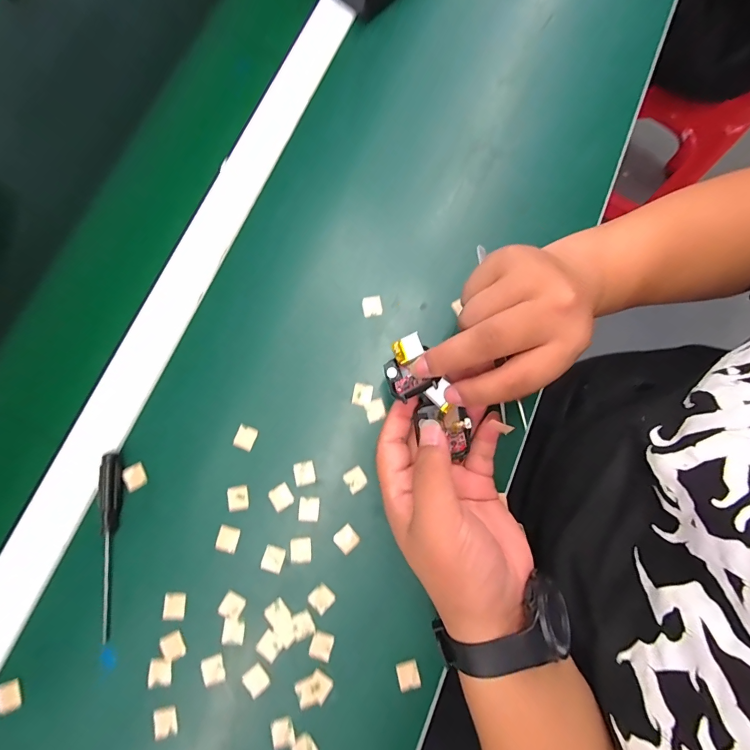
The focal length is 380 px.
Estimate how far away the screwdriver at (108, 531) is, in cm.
28.0
